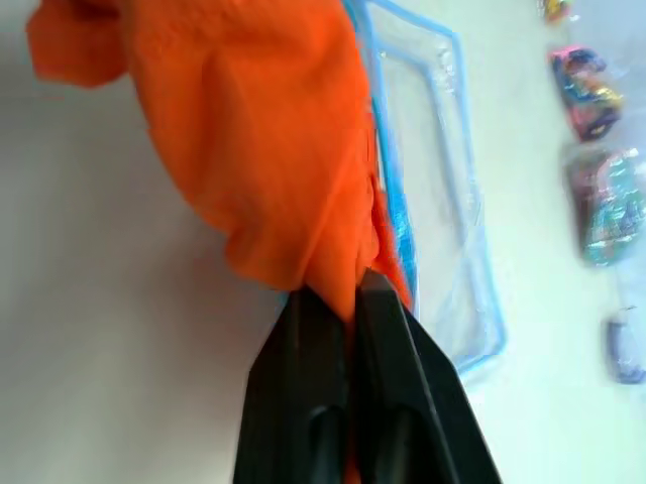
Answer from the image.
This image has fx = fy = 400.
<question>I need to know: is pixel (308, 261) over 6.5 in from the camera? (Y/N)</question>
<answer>N</answer>
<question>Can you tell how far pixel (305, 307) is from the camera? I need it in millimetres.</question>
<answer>The depth is 67 mm.</answer>
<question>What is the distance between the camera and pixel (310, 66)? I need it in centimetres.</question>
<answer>Estimated at 7.4 cm.</answer>
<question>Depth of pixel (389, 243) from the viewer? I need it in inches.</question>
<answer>The depth is 4.4 in.</answer>
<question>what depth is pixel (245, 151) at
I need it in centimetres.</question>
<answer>The camera is 6.8 cm from pixel (245, 151).</answer>
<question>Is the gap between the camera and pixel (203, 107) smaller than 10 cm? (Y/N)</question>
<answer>Y</answer>
